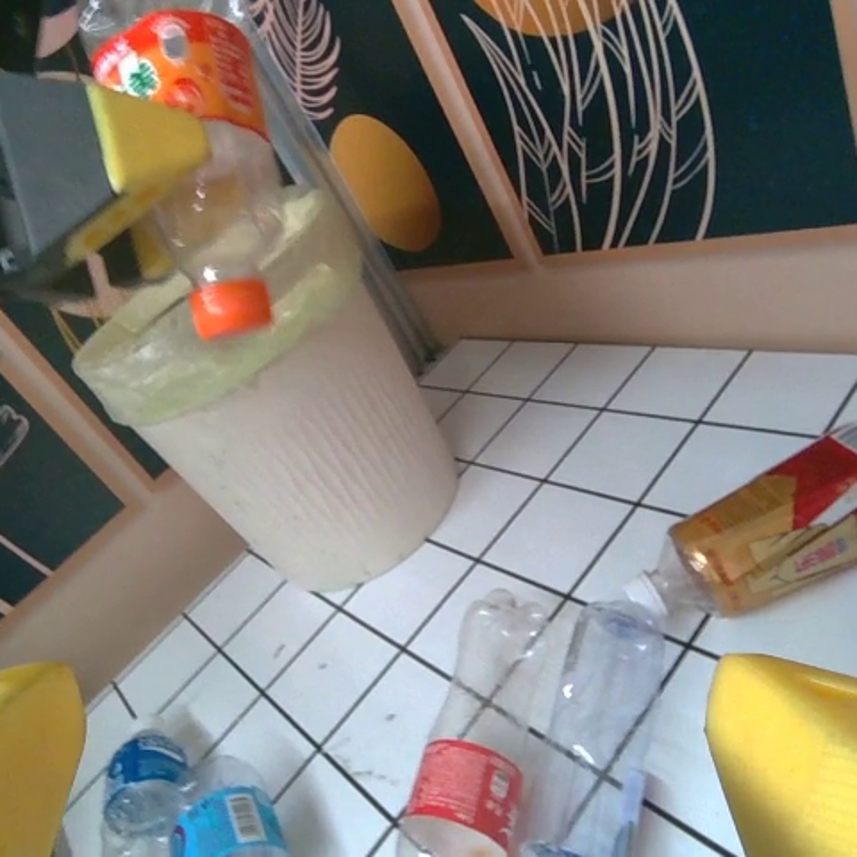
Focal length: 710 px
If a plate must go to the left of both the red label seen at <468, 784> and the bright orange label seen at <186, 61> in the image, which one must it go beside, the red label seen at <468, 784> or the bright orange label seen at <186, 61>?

the bright orange label

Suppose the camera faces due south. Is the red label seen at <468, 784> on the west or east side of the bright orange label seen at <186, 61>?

west

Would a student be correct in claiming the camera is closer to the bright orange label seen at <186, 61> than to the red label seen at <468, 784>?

yes

